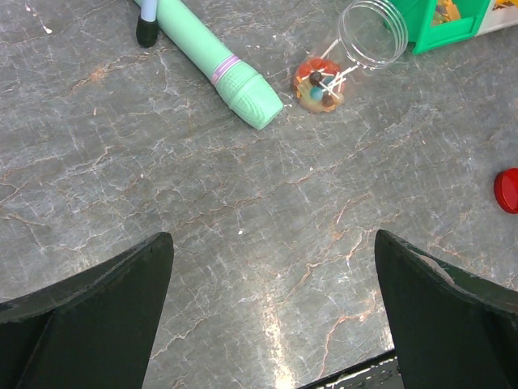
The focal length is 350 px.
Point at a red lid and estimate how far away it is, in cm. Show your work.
Location: (515, 192)
Edges: (514, 168), (514, 213)
Span in pixels = 213 - 168 = 45 px
Actual span ~ 6.3 cm
Distance = focal length * actual span / span in pixels = 350 * 6.3 / 45 = 49.0 cm
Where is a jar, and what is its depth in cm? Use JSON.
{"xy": [363, 44], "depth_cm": 30.0}
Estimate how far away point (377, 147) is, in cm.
42.2
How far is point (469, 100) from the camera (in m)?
0.493
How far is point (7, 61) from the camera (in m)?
0.301
